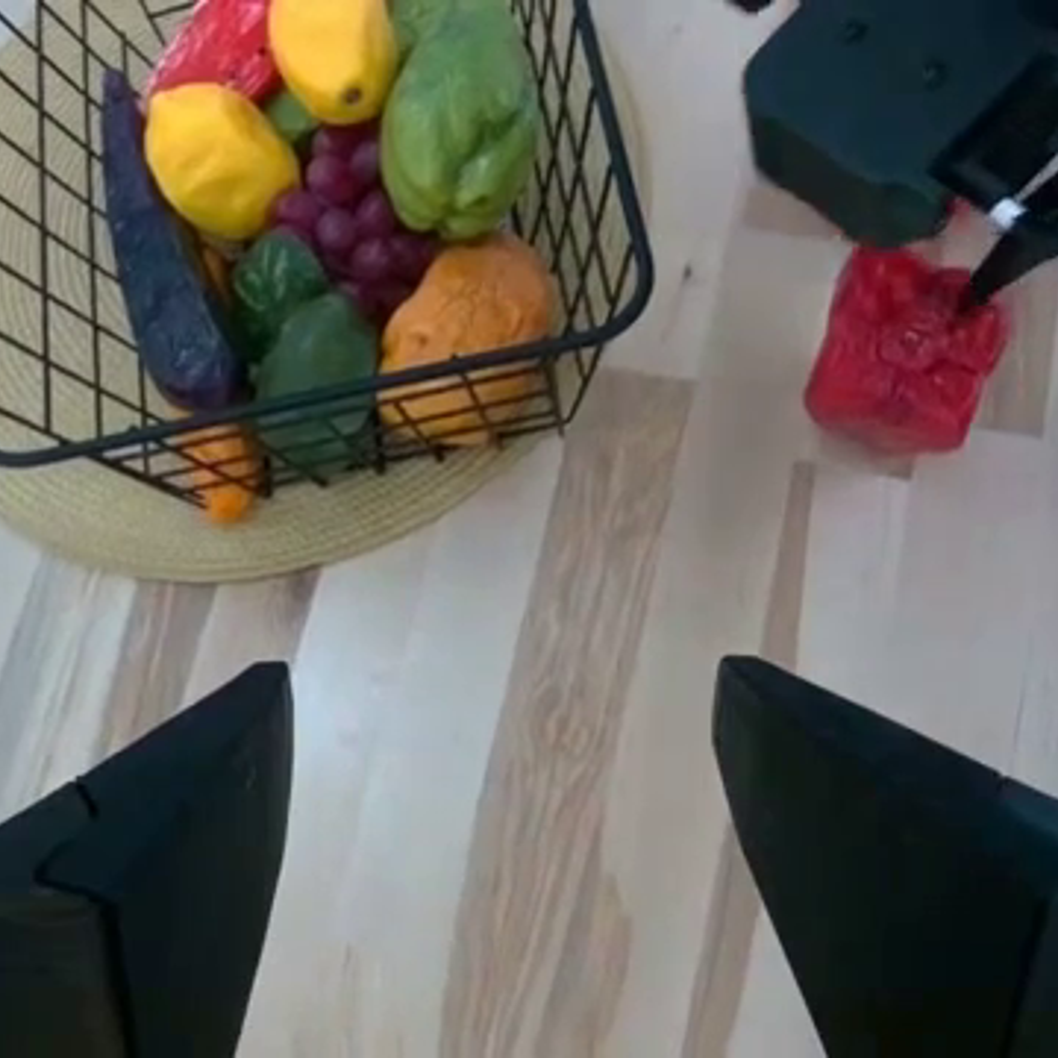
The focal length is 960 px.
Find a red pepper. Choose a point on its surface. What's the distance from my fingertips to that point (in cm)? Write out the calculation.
Where the fingertips would meet: pixel (502, 704), depth ≈ 11.0 cm
Red pepper: pixel (912, 354), depth ≈ 31.8 cm
Ahead = object depth - fingertip depth = 31.8 - 11.0 = 20.8 cm
Right of the fingertips ≈ 15.7 cm
Down from the fingertips ≈ -8.1 cm
Distance = √(ahead² + right² + down²) = √(20.8² + 15.7² + (-8.1)²) = 27.3 cm
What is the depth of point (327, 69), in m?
0.361
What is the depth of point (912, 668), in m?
0.349
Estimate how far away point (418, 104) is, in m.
0.339
